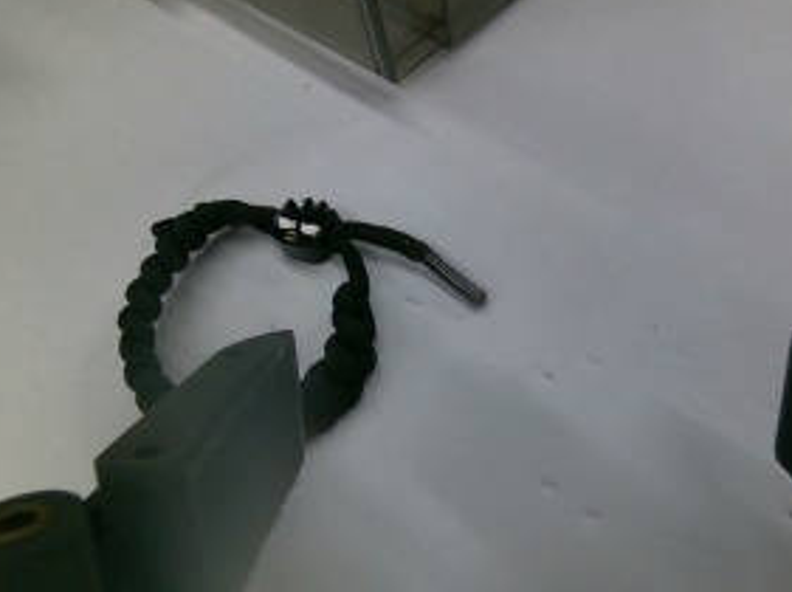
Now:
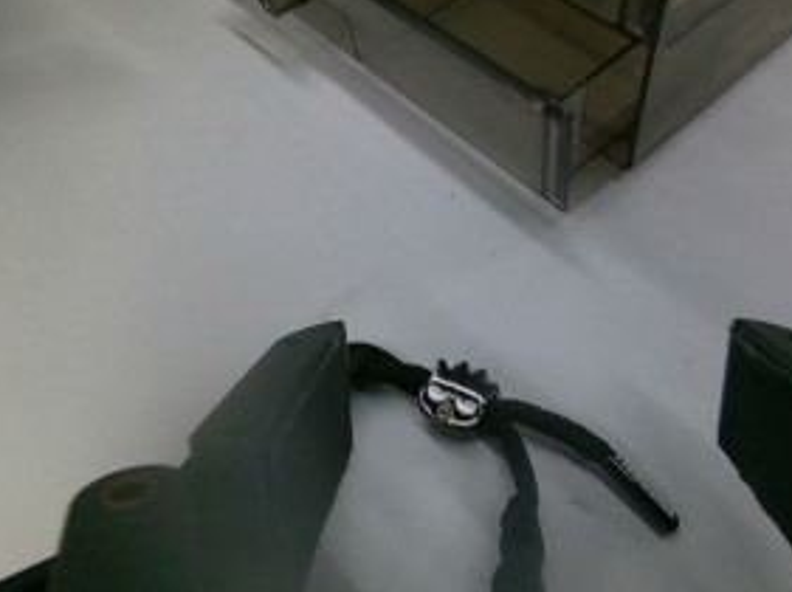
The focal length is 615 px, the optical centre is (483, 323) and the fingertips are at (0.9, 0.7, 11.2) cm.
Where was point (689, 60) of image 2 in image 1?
out of view
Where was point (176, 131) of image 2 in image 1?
[68, 65]
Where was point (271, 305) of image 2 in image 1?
[150, 186]
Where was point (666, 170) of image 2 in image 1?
[487, 47]
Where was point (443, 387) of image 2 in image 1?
[290, 218]
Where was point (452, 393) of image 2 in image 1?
[297, 221]
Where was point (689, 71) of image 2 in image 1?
out of view
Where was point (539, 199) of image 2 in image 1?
[379, 81]
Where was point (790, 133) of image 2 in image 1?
[592, 8]
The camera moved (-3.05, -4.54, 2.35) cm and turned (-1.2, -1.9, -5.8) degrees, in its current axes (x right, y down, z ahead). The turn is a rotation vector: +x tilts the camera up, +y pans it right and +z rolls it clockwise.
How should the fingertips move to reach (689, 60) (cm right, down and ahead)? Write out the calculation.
Match in image 1: out of view, so can't triangulate
Estimated depth ≈ 13.4 cm
Right of the camera = (x - centre x) * depth / focal length = (689 - 483) * 13.4 / 615 = 4.5 cm
Down from the camera = (y - centre y) * depth / focal length = (60 - 323) * 13.4 / 615 = -5.7 cm
From the fingertips = (right, down, depth) - fingertips = (4.5, -5.7, 13.4) - (0.9, 0.7, 11.2) = (3.6, -6.4, 2.2) cm
Would closing now pinch that exact spot? no
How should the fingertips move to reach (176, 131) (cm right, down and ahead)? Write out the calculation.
Match in image 1: (68, 65)
Lens distortion: small
Corrected for the turn = (68, 65) rotated by (1.2, 1.9, 5.8) degrees = (121, 16)
Shift in y = 16 - 131 = -115 px
Pixels from centre = 16 - 323 = -307 px
Depth = (focal length * move down - pixels from centre * move ahead) / shift = (615 * (-4.54) - (-307) * 2.35) / (-115) = (-2792.1 - (-721.45)) / (-115) = -2070.65 / (-115) = 18.0 cm
Right of the camera = (x - centre x) * depth / focal length = (176 - 483) * 18.0 / 615 = -9.0 cm
Down from the camera = (y - centre y) * depth / focal length = (131 - 323) * 18.0 / 615 = -5.6 cm
From the fingertips = (right, down, depth) - fingertips = (-9.0, -5.6, 18.0) - (0.9, 0.7, 11.2) = (-9.9, -6.3, 6.8) cm
Would closing now pinch that exact spot? no
